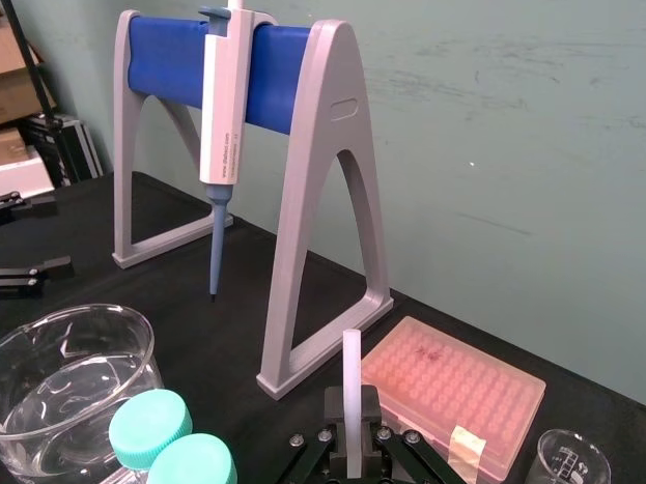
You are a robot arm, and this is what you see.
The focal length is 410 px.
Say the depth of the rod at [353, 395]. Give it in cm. 14.9 centimetres.
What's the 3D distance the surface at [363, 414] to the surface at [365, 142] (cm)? 20.9 centimetres.
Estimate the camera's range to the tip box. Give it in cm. 28.1 centimetres.
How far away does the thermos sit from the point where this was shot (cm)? The camera can't see the thermos from here.
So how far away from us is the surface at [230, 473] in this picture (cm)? 16.4 centimetres.
